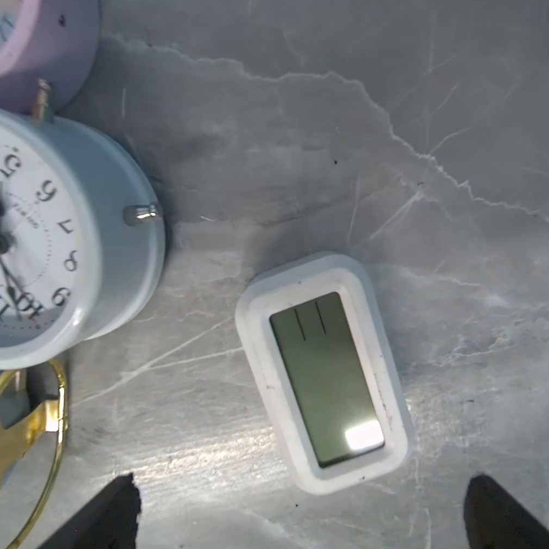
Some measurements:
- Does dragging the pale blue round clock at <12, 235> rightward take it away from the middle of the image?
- no
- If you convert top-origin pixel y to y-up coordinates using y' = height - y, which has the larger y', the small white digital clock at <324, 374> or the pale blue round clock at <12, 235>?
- the pale blue round clock
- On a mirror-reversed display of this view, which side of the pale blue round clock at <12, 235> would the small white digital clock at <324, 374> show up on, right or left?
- left
